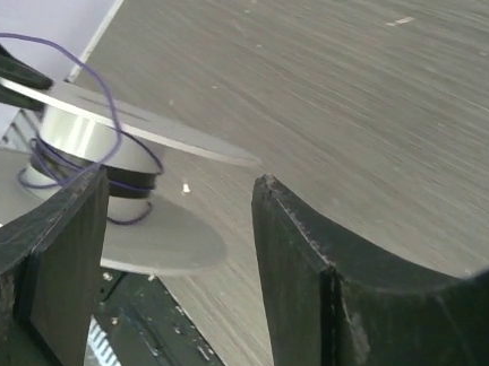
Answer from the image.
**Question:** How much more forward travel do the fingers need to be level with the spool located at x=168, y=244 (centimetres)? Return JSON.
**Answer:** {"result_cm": 4.3}

